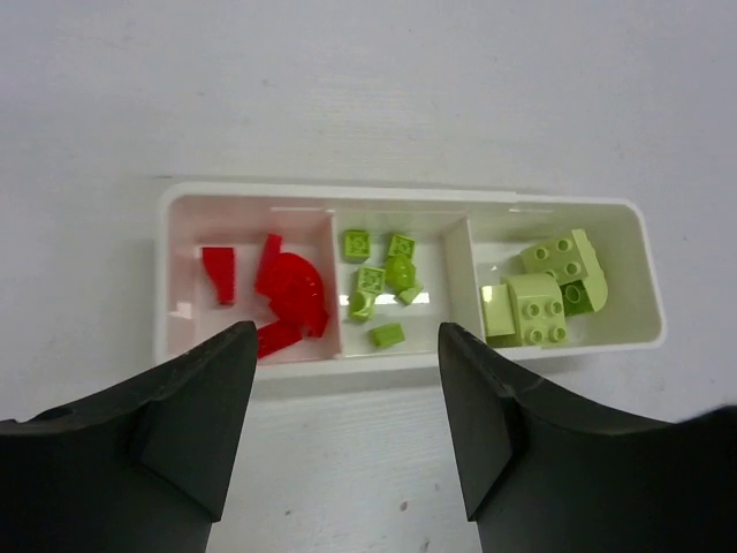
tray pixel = (403, 198)
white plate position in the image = Not in this picture
